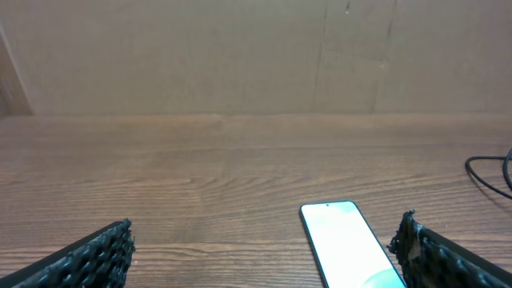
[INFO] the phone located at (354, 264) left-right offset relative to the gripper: right: 10.1 cm
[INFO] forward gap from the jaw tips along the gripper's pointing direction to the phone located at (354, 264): 11.2 cm
